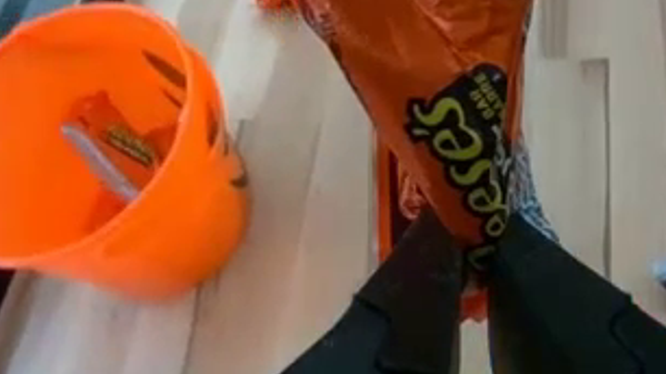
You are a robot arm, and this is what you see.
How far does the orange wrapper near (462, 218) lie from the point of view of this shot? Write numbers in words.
nine centimetres
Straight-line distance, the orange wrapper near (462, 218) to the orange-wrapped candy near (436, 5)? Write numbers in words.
three centimetres
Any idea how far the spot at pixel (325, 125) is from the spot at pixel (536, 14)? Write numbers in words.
fifteen centimetres
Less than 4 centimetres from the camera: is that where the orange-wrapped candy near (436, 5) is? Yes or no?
no
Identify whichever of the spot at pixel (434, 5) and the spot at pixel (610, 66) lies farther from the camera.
the spot at pixel (610, 66)
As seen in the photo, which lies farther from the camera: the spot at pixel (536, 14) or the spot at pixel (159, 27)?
the spot at pixel (536, 14)
